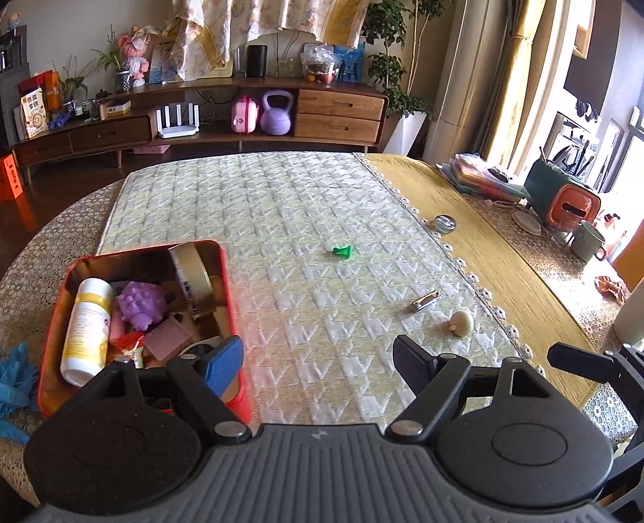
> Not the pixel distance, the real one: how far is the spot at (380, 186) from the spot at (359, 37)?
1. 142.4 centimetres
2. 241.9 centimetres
1
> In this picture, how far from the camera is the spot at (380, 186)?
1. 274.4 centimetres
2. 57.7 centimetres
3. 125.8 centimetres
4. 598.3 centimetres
2
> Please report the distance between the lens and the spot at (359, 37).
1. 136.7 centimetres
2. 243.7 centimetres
1
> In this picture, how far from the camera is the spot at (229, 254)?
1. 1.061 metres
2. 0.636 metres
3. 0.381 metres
3
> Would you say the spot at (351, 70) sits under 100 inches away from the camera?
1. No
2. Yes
2
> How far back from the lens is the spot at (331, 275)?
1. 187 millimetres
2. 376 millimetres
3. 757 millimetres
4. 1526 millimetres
2
